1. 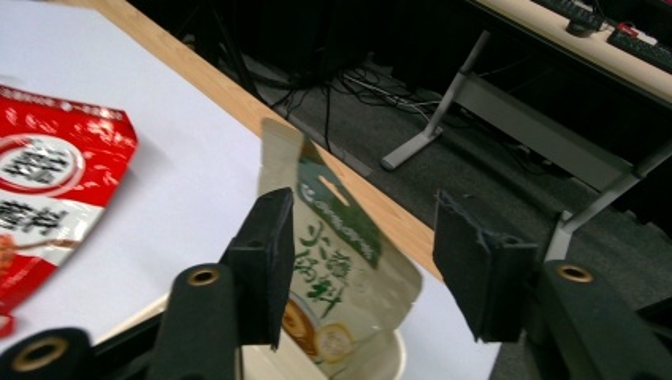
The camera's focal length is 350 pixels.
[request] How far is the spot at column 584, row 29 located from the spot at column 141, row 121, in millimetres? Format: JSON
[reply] {"answer_mm": 1140}
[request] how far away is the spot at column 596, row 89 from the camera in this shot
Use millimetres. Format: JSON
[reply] {"answer_mm": 843}
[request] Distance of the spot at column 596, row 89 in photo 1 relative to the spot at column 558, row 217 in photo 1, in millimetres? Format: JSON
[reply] {"answer_mm": 970}
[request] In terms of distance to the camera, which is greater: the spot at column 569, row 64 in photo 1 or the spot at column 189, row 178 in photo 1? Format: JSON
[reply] {"answer": "spot at column 569, row 64 in photo 1"}
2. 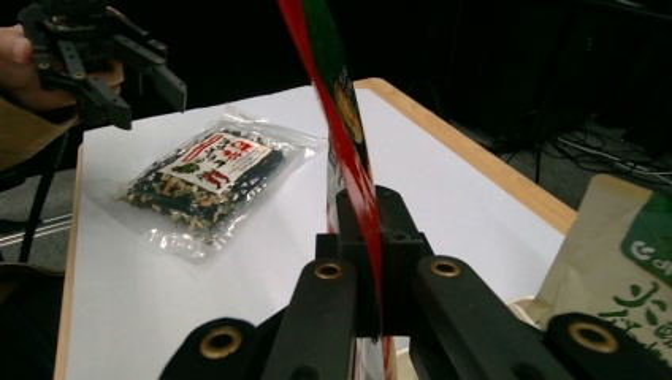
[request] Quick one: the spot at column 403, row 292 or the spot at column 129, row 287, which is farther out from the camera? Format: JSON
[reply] {"answer": "spot at column 129, row 287"}
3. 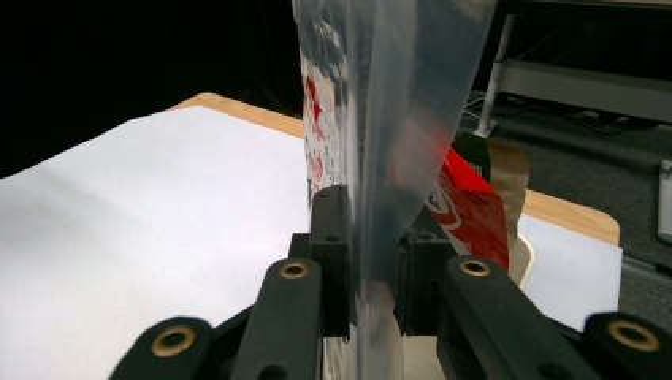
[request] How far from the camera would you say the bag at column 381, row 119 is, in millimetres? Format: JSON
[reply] {"answer_mm": 63}
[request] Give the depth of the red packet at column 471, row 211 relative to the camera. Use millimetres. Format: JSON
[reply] {"answer_mm": 150}
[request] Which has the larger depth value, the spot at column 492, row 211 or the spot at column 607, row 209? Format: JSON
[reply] {"answer": "spot at column 607, row 209"}
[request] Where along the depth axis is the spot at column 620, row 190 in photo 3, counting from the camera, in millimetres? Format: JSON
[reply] {"answer_mm": 1421}
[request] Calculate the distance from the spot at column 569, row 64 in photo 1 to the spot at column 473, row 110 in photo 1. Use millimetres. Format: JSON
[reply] {"answer_mm": 738}
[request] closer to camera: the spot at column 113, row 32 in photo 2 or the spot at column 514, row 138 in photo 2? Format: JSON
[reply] {"answer": "spot at column 113, row 32 in photo 2"}
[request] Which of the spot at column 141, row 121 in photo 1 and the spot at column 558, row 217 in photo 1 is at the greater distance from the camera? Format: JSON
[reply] {"answer": "spot at column 558, row 217 in photo 1"}
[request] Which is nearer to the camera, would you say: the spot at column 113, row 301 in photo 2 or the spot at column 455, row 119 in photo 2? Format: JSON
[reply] {"answer": "spot at column 113, row 301 in photo 2"}
